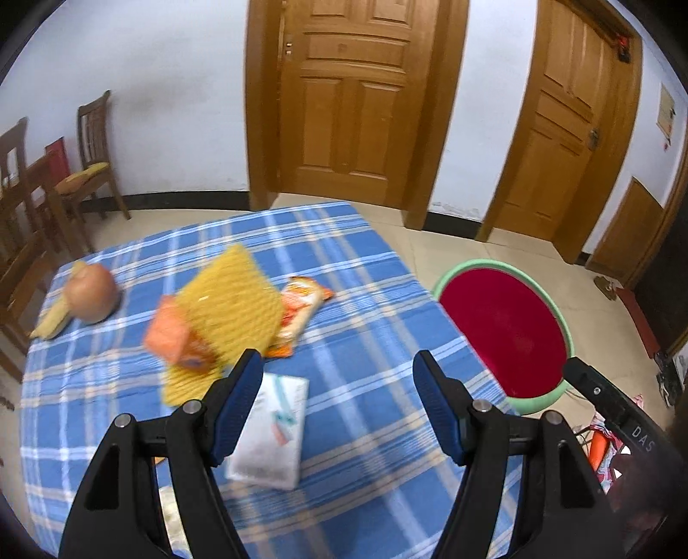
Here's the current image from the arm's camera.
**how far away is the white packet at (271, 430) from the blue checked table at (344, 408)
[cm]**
6.4

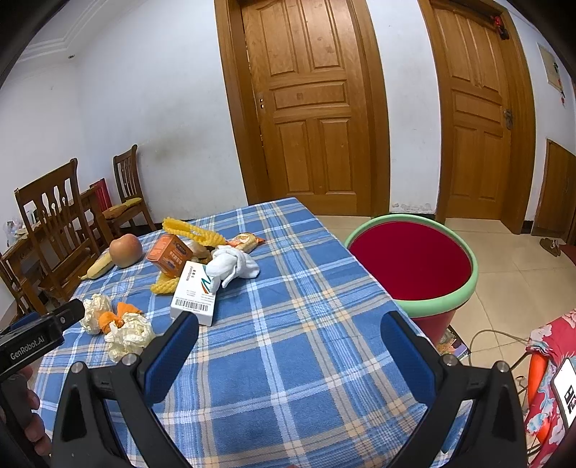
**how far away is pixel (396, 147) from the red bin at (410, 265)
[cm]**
101.4

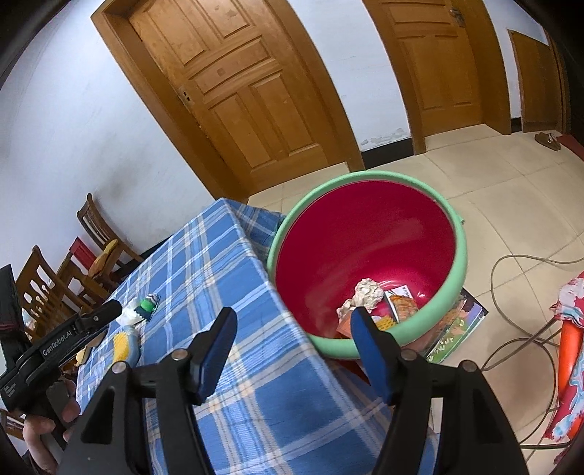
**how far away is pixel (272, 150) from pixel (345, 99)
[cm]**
63.3

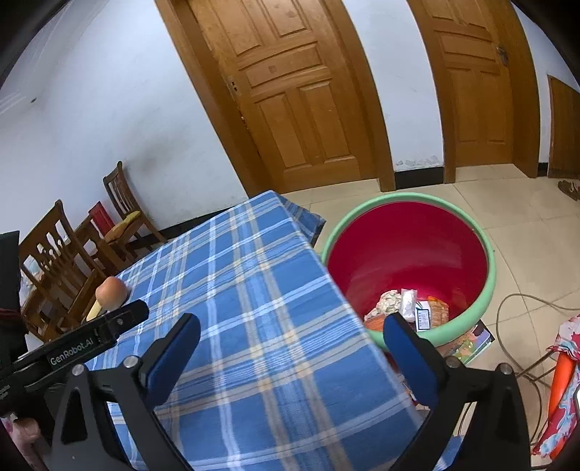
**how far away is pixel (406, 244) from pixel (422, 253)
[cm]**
3.8

